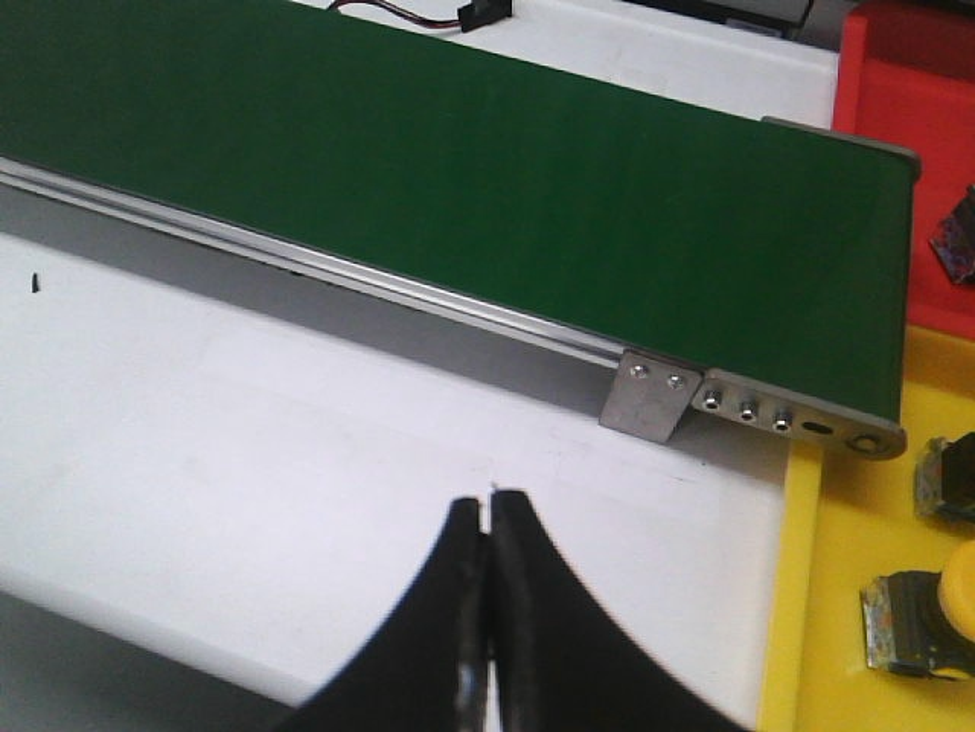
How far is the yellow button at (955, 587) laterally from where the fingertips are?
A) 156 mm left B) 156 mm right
B
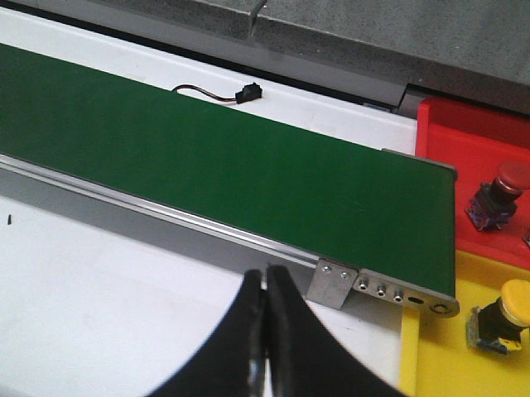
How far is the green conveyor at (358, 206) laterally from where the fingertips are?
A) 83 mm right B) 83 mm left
A
